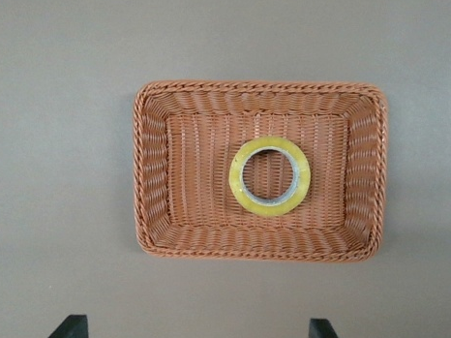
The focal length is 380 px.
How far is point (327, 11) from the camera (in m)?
0.548
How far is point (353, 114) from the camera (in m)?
0.541
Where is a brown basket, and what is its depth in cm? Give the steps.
Position in the image: (193, 125)
Edge pixels: (135, 169), (385, 172)
Apparent size = √((385 - 135)² + (172 - 169)²) = 250 px
True size ≈ 34.4 cm
Depth = focal length · true size / apparent size = 380 · 34.4 / 250 = 52.3 cm
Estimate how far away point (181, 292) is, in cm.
60.5
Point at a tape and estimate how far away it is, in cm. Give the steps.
Position in the image: (276, 206)
Edge pixels: (229, 176), (310, 176)
Apparent size = 310 - 229 = 81 px
True size ≈ 11.4 cm
Depth = focal length · true size / apparent size = 380 · 11.4 / 81 = 53.5 cm
